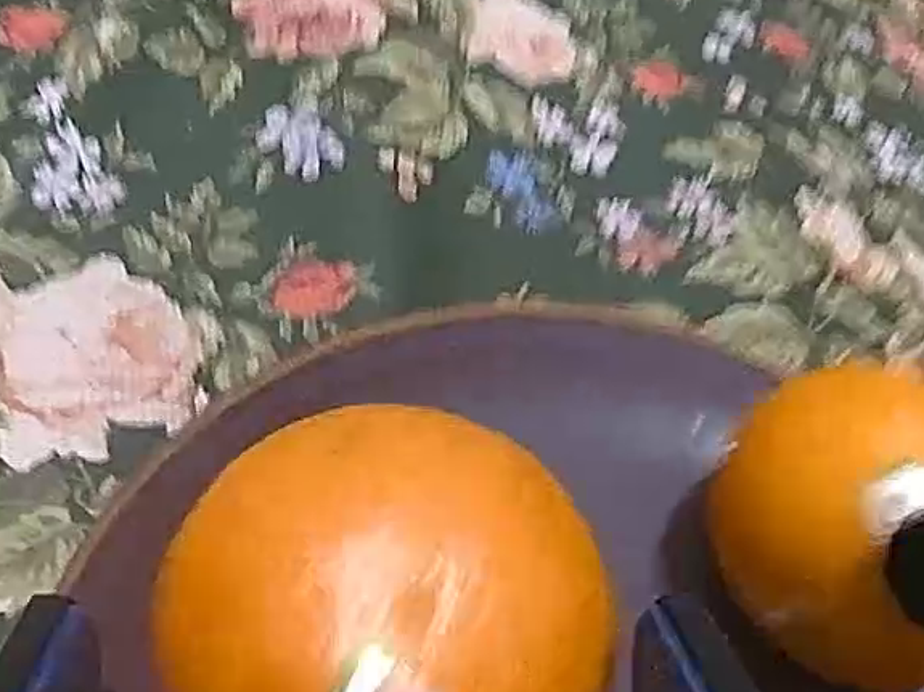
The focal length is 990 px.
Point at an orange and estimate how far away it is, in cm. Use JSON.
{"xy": [383, 631], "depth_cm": 11.2}
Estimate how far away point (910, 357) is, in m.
0.24
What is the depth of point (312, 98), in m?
0.27
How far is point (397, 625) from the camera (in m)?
0.11
